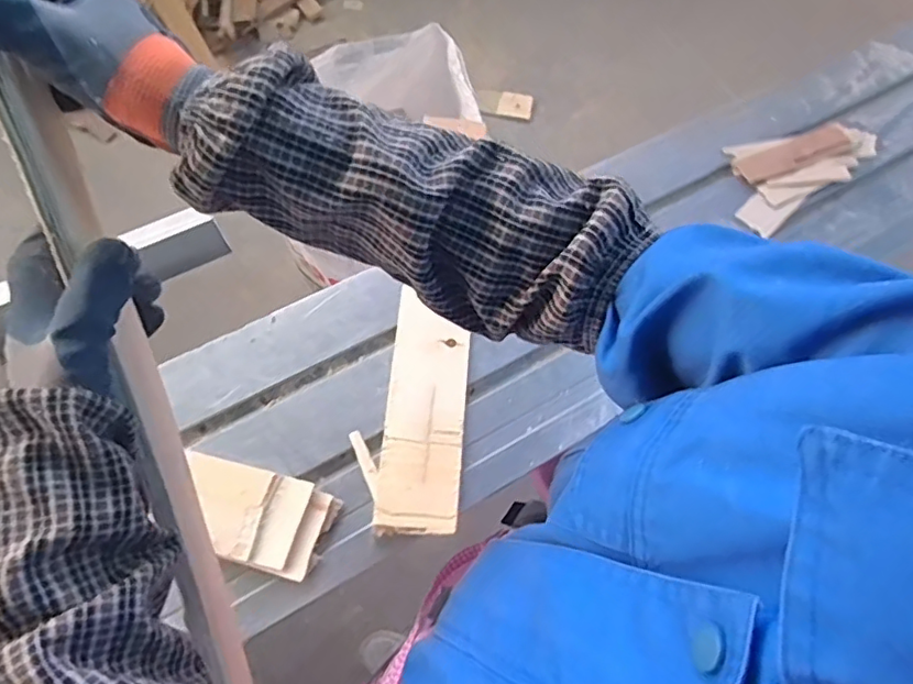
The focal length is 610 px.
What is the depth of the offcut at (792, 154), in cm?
89.9
